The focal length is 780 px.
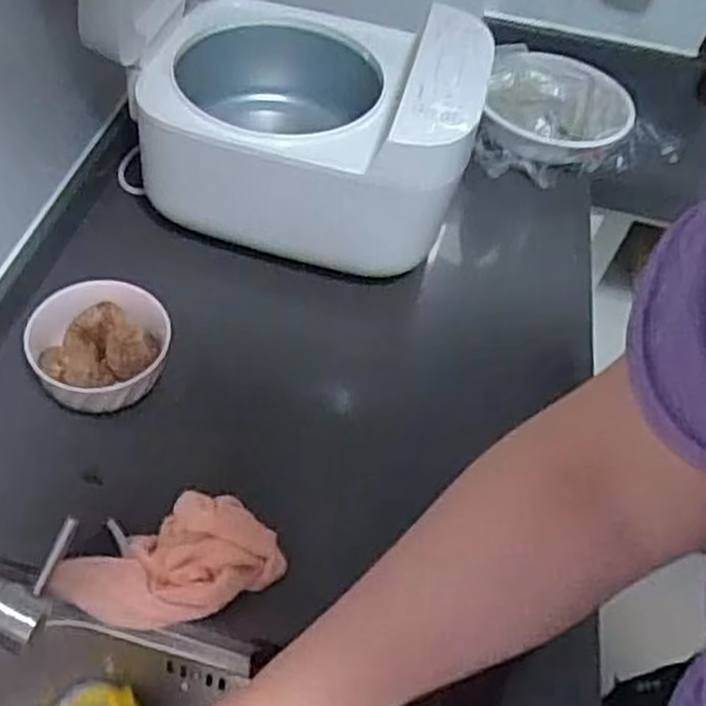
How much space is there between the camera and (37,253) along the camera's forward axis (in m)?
0.701

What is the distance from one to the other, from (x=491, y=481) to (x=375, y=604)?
0.090m

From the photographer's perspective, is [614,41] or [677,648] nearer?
[677,648]

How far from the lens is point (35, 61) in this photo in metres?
0.666

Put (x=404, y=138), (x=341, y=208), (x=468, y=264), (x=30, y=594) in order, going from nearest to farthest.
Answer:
1. (x=30, y=594)
2. (x=404, y=138)
3. (x=341, y=208)
4. (x=468, y=264)

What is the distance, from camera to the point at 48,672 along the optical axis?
66.8cm

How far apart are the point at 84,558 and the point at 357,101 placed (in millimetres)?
557

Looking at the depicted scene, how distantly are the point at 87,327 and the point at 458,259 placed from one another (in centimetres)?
43.6

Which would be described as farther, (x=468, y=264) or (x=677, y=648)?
(x=468, y=264)

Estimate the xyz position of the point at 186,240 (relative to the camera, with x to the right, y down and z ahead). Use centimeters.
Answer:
(-16.9, -11.5, 77.4)

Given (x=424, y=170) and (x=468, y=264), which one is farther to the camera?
(x=468, y=264)

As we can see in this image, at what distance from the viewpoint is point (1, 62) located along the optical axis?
66.2 cm

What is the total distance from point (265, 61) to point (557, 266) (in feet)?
1.317

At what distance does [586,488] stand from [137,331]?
37.6 cm

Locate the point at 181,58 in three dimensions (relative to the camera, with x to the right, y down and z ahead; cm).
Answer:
(-17.5, -30.3, 76.5)

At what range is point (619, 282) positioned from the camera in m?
1.341

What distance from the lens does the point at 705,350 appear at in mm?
320

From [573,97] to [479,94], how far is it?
0.288m

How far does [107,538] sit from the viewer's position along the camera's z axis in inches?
22.41

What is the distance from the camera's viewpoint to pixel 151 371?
607 millimetres

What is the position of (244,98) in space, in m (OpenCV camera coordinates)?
(-0.120, -0.281, 0.833)

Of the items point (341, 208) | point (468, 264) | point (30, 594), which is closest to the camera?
point (30, 594)

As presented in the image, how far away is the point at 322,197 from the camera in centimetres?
67.0
